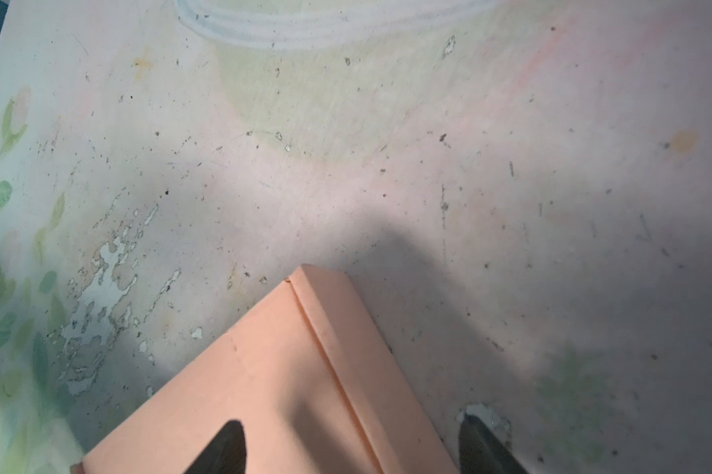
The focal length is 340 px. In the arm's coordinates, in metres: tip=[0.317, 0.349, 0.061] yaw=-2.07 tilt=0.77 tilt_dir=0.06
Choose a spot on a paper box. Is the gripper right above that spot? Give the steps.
Paper box: at (347, 456)
Going straight down, the gripper lands at: (348, 432)
Error right in the picture ≈ -0.001 m
Error up in the picture ≈ -0.006 m
Picture right, in the arm's axes = (cos(yaw), sin(yaw)) = (cos(-2.07), sin(-2.07)) = (-0.479, -0.878)
Picture up, in the arm's axes = (-sin(yaw), cos(yaw)) = (0.878, -0.479)
Move = error right * picture right + error up * picture up = -0.001 * (-0.479, -0.878) + (-0.006) * (0.878, -0.479) = (-0.005, 0.004) m
Target = tip + move = (0.317, 0.349) + (-0.005, 0.004) = (0.312, 0.353) m
Distance to move = sqrt((-0.005)^2 + 0.004^2) = 0.006 m
Lined up (within 0.02 m)? 0.006 < 0.02, so yes
